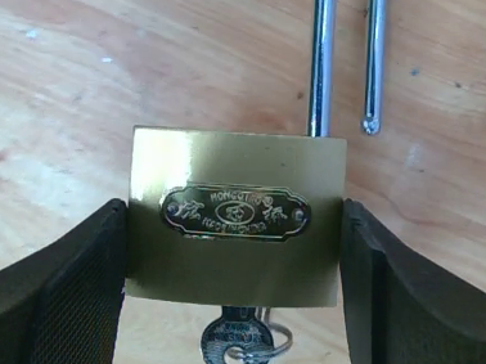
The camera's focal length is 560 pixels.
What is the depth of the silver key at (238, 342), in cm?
15.6
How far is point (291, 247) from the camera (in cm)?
14.1
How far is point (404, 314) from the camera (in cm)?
7.9
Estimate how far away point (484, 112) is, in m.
0.19
